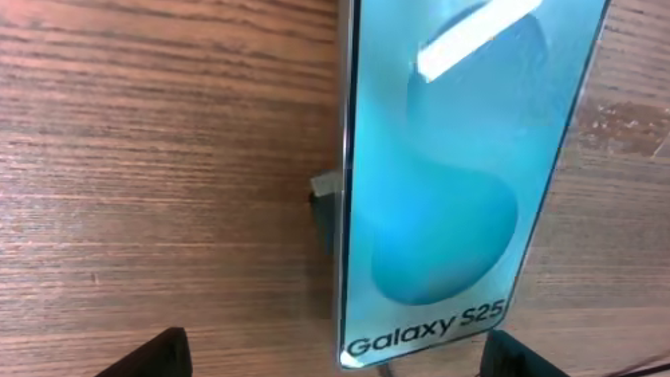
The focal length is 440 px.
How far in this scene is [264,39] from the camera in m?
0.101

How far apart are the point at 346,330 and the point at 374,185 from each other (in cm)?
5.0

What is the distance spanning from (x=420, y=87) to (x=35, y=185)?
0.308 ft

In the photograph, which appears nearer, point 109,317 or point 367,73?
point 367,73

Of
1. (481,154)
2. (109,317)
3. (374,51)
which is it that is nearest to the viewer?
(374,51)

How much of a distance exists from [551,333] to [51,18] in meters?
0.212

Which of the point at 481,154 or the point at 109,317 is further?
the point at 109,317

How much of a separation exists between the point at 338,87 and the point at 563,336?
0.164m

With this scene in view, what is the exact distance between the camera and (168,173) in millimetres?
112

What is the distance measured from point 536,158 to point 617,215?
2.82 inches

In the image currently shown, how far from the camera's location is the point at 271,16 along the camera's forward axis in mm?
99

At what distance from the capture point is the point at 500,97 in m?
0.102

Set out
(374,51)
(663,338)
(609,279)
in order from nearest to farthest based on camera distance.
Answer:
(374,51) < (609,279) < (663,338)

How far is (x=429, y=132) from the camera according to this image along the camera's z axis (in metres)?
0.101

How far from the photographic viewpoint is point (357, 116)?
94 mm

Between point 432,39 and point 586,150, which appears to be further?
point 586,150

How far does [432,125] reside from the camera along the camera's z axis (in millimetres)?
100

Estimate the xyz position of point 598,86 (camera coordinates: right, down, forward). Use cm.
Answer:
(8.0, -3.1, 13.0)

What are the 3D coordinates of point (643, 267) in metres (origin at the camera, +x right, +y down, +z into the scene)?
(0.134, 0.034, 0.183)

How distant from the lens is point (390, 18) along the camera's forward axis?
84 millimetres

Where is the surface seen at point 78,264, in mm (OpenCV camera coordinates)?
(-70, 21, 119)

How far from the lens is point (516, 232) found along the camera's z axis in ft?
0.425

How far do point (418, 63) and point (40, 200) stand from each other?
3.78 inches
